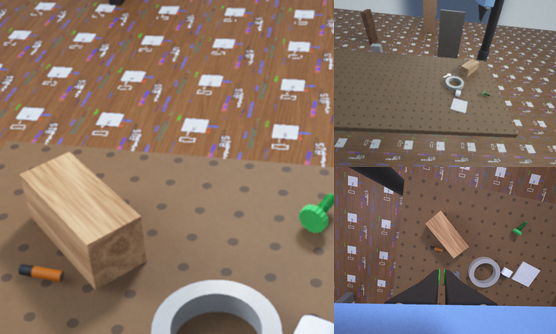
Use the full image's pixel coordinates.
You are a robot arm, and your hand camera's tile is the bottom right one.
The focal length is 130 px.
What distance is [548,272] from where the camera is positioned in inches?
19.14

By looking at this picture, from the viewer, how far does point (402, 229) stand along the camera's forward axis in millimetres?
439

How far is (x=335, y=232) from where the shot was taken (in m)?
1.35

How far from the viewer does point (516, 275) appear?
0.48 m

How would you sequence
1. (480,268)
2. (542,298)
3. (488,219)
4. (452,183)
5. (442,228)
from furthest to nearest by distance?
(542,298) > (480,268) > (488,219) > (452,183) > (442,228)

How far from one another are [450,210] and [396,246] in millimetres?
1109

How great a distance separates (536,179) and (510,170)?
10.64 inches

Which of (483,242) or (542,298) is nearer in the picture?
(483,242)

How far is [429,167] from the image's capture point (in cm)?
122.1

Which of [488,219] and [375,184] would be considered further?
[375,184]

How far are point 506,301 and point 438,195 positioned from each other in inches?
18.22

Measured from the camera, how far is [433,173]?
123.5cm

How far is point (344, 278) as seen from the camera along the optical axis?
1.47 meters

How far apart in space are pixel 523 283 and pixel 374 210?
1.39 meters

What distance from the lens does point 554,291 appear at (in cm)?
50.5

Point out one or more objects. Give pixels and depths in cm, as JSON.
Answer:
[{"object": "tile", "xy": [525, 274], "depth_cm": 48.2}, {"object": "key", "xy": [456, 274], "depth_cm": 47.8}, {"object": "block", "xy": [446, 234], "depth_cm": 38.7}, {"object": "plug", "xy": [506, 272], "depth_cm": 45.9}, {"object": "bolt", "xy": [519, 229], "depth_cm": 42.8}, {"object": "battery", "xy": [436, 248], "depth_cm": 44.6}]

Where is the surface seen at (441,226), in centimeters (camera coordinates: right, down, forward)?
(-1.0, -6.8, 38.1)

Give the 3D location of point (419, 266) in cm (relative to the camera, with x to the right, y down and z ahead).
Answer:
(-9.4, 5.8, 47.1)
